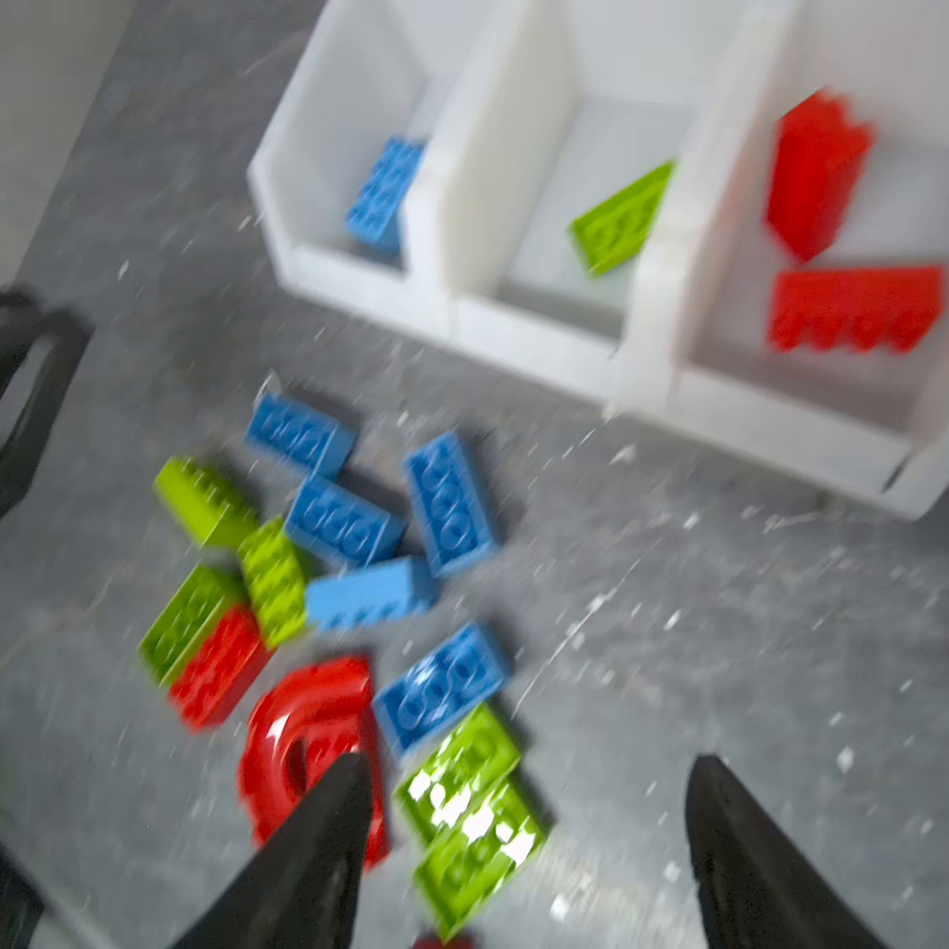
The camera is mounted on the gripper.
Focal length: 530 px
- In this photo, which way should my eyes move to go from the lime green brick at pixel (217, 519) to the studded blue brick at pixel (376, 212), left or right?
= right
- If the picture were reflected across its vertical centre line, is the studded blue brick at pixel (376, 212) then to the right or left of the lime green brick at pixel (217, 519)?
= left
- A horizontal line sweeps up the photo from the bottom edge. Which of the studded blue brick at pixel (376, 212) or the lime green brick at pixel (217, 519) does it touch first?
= the lime green brick
